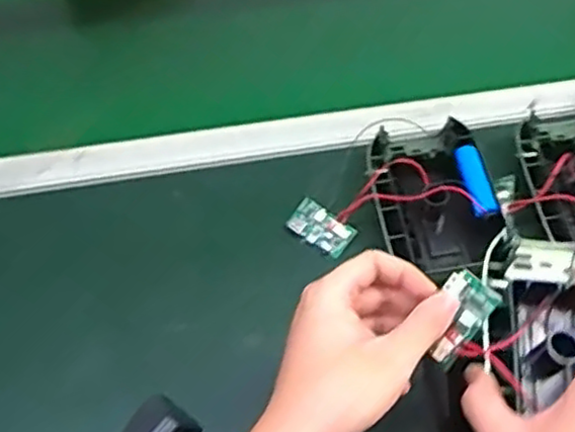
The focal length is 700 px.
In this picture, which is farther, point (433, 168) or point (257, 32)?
point (257, 32)

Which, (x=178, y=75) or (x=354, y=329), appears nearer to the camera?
(x=354, y=329)

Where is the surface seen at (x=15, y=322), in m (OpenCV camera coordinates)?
(-0.210, 0.083, 0.577)

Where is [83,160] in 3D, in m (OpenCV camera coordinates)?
(-0.181, -0.050, 0.659)

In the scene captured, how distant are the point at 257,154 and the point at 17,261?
215 mm

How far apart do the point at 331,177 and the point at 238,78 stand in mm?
307

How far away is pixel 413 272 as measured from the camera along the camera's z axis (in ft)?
1.370

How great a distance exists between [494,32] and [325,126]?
0.378m

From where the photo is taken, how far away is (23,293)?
58.5 centimetres

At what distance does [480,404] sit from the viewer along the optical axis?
0.383 metres

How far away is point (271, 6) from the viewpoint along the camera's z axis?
812 mm

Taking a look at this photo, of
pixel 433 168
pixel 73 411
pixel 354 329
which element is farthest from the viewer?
pixel 433 168

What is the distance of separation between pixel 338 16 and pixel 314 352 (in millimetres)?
543

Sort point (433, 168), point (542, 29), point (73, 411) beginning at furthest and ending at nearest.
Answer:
1. point (542, 29)
2. point (433, 168)
3. point (73, 411)

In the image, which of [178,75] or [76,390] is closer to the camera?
[76,390]

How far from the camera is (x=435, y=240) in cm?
59.5

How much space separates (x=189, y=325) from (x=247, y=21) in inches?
16.06

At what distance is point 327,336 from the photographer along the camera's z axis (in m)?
0.382

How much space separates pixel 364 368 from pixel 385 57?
0.573m

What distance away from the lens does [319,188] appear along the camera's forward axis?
0.612m

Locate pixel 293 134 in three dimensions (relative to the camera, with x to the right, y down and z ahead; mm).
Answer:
(7, -75, 646)

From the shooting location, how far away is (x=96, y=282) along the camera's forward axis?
58.2 centimetres

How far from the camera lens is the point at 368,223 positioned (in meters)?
0.584
